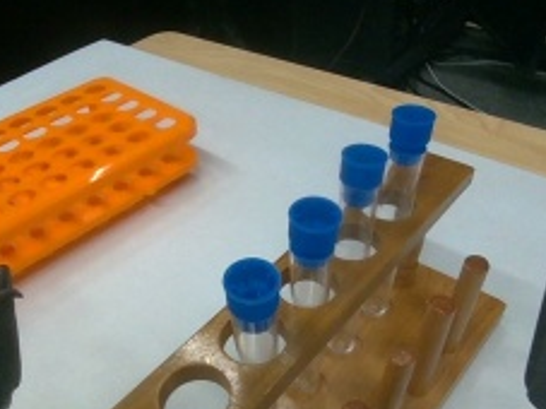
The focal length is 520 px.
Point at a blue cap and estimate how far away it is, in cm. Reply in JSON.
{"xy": [316, 215], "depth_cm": 16.3}
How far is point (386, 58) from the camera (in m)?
1.605
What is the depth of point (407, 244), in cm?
20.8
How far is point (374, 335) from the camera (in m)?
0.260
